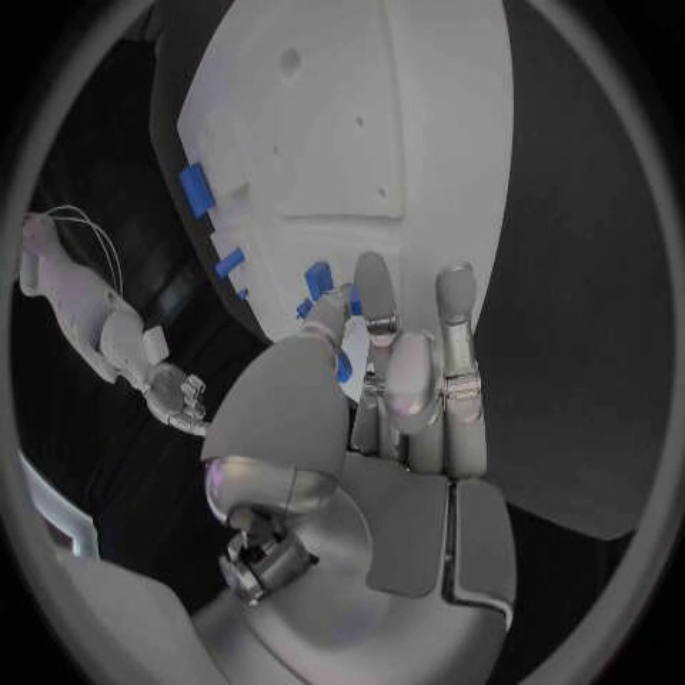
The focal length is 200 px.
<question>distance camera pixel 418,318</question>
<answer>In camera coordinates, pixel 418,318 has a depth of 13.2 centimetres.</answer>
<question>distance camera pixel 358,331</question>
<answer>In camera coordinates, pixel 358,331 has a depth of 18.5 centimetres.</answer>
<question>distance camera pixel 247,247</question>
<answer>In camera coordinates, pixel 247,247 has a depth of 20.3 centimetres.</answer>
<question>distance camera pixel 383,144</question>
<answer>In camera coordinates, pixel 383,144 has a depth of 7.3 centimetres.</answer>
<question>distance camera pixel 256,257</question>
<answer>In camera coordinates, pixel 256,257 has a depth of 21.1 centimetres.</answer>
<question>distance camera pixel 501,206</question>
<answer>In camera coordinates, pixel 501,206 has a depth of 6.4 centimetres.</answer>
